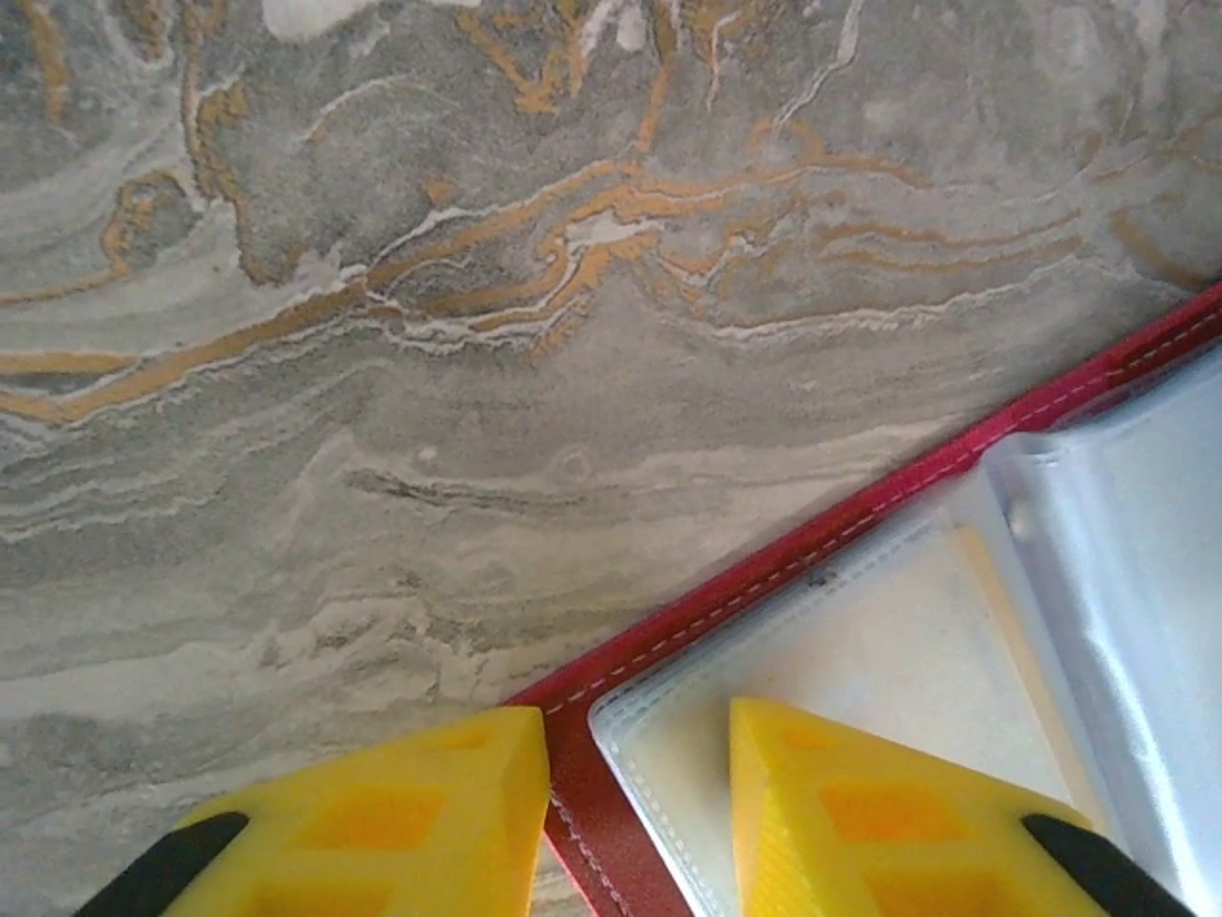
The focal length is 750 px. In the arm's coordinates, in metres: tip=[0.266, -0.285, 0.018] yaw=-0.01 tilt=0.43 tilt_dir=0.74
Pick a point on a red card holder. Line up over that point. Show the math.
Red card holder: pixel (596, 831)
Where the gripper would land: (623, 730)
Error right in the picture ≈ -0.003 m
Error up in the picture ≈ -0.015 m
Picture right, in the arm's axes = (cos(yaw), sin(yaw)) = (cos(-0.01), sin(-0.01)) = (1.000, -0.010)
Picture up, in the arm's axes = (-sin(yaw), cos(yaw)) = (0.010, 1.000)
Move = error right × picture right + error up × picture up = -0.003 × (1.000, -0.010) + (-0.015) × (0.010, 1.000) = (-0.003, -0.015) m
New position = tip + move = (0.266, -0.285) + (-0.003, -0.015) = (0.263, -0.300) m
Distance to move = √((-0.003)² + (-0.015)²) = 0.015 m
Lined up already (within 0.02 m)? 0.015 < 0.02, so yes
